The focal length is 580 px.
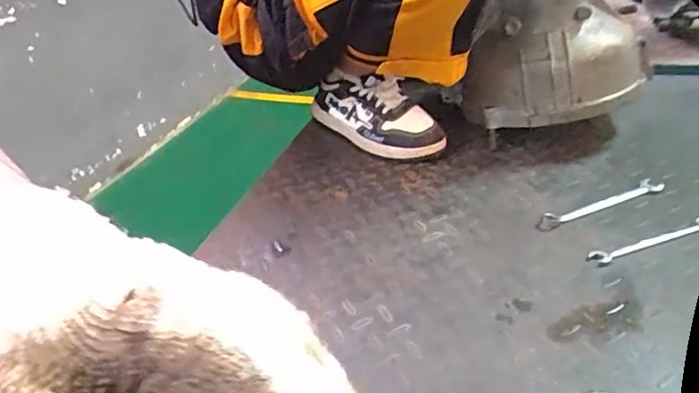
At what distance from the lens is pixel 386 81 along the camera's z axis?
0.852 metres

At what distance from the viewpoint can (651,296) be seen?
1.888 ft

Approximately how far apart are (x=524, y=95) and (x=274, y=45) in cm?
36.7

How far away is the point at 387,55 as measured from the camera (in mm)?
713

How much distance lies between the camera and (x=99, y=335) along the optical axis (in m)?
0.135

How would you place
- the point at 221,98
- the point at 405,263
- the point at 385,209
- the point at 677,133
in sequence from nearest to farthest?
the point at 405,263 < the point at 385,209 < the point at 677,133 < the point at 221,98

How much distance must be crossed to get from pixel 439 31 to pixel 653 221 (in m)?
0.326

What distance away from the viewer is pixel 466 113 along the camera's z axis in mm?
899

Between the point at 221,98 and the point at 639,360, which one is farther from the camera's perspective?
the point at 221,98

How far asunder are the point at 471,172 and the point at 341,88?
0.235 metres

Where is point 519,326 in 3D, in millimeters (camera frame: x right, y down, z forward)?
(162, 124, 557)

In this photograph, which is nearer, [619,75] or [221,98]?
[619,75]

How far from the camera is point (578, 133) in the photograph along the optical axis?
33.26 inches

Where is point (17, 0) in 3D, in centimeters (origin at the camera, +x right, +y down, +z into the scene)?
(-115.1, -67.9, 195.8)

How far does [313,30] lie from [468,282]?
35.5 centimetres

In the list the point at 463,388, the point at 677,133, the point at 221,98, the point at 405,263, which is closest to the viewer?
the point at 463,388

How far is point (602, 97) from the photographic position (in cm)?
77.5

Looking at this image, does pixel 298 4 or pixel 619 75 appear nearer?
pixel 298 4

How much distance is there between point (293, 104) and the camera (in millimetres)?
2662

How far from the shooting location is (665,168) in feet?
2.508

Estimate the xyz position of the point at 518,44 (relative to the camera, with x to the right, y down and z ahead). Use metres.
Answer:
(0.229, -0.207, 0.788)

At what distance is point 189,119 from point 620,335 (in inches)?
93.45

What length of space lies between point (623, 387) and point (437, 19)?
393mm
